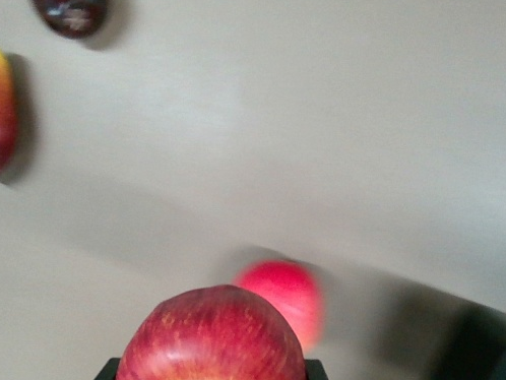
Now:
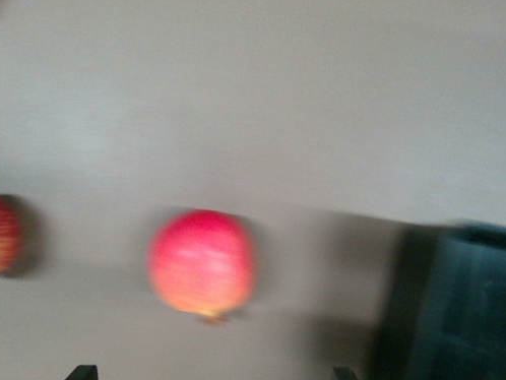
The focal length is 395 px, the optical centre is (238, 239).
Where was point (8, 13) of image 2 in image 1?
[137, 45]
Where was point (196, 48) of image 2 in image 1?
[304, 105]
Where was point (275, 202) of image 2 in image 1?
[349, 259]
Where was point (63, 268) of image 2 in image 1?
[147, 277]
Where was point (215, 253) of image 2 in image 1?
[290, 309]
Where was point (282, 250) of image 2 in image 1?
[346, 302]
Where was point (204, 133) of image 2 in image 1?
[296, 185]
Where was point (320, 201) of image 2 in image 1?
[391, 267]
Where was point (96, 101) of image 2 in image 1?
[201, 137]
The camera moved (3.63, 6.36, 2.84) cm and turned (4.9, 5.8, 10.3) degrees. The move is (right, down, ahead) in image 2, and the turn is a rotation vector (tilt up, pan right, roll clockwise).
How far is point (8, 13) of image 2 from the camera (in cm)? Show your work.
In image 1: (137, 45)
Lens distortion: small
With the camera's turn undone = (137, 45) rotated by (-4.9, -5.8, -10.3) degrees = (67, 104)
Shift in y = 104 − 13 = 91 px
Pixels from centre = 104 − 239 = -135 px
Depth = (focal length × move down − pixels from centre × move ahead) ÷ shift = (395 × 6.36 − (-135) × 2.84) ÷ 91 = (2512.2 − (-383.4)) ÷ 91 = 2895.6 ÷ 91 = 31.8 cm
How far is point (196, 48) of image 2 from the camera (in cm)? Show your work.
In image 1: (304, 105)
Lens distortion: small
With the camera's turn undone = (304, 105) rotated by (-4.9, -5.8, -10.3) degrees = (241, 137)
Shift in y = 137 − 48 = 89 px
Pixels from centre = 137 − 239 = -102 px
Depth = (focal length × move down − pixels from centre × move ahead) ÷ shift = (395 × 6.36 − (-102) × 2.84) ÷ 89 = (2512.2 − (-289.68)) ÷ 89 = 2801.88 ÷ 89 = 31.5 cm
